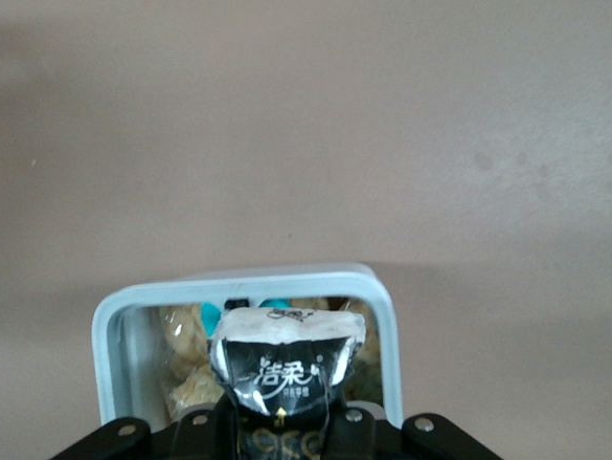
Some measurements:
Between the dark printed wrapper near (281, 366) and the spot at (45, 72), which is further from where the shot was taken?
Looks like the spot at (45, 72).

Does the spot at (602, 435) or the spot at (265, 320) sit farther from the camera?
That would be the spot at (602, 435).

Measure how far the spot at (266, 381) and the spot at (45, 72) are from each other.
It's about 34 cm.

How far off is the spot at (203, 411) from the dark printed wrapper near (281, 366)?
Close to 3 cm.

Which sits in front relative to the camera, the spot at (266, 381) or the spot at (432, 219)?
The spot at (266, 381) is closer to the camera.

The spot at (167, 356) is it farther from camera than the spot at (203, 411)?
yes

